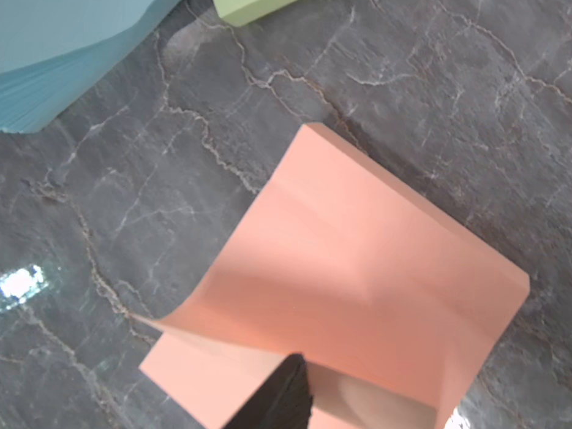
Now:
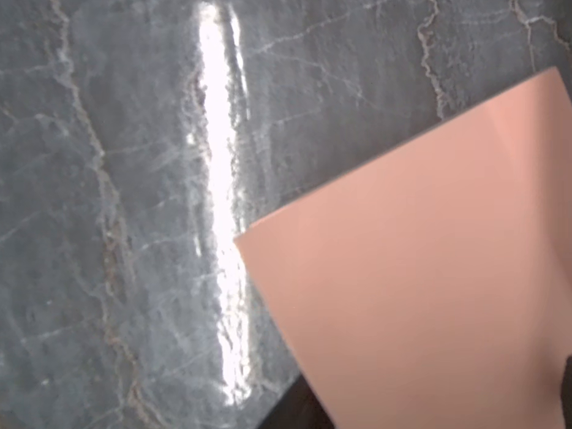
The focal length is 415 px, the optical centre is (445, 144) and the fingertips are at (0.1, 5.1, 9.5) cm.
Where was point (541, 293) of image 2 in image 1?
[375, 279]
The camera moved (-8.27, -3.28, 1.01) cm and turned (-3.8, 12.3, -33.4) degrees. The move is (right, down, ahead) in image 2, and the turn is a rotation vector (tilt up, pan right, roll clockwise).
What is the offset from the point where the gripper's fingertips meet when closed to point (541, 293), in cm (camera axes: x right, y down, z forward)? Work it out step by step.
In image 1: (375, 279)
Lens distortion: small
Without the rotation = (375, 279) rotated by (3.8, -12.3, 33.4) degrees = (224, 169)
Disparity in x = 224 - 541 = -317 px
Pixels from centre = 224 - 445 = -221 px
Depth = (focal length × move right - pixels from centre × move ahead) / disparity = (415 × (-8.27) - (-221) × 1.01) / (-317) = (-3432.05 - (-223.21)) / (-317) = -3208.84 / (-317) = 10.1 cm
Right of the camera ≈ 2.3 cm
Down from the camera ≈ 3.4 cm
From the fingertips = (right, down, depth) - fingertips = (2.3, 3.4, 10.1) - (0.1, 5.1, 9.5) = (2.2, -1.7, 0.6) cm
Between the fingers? maybe
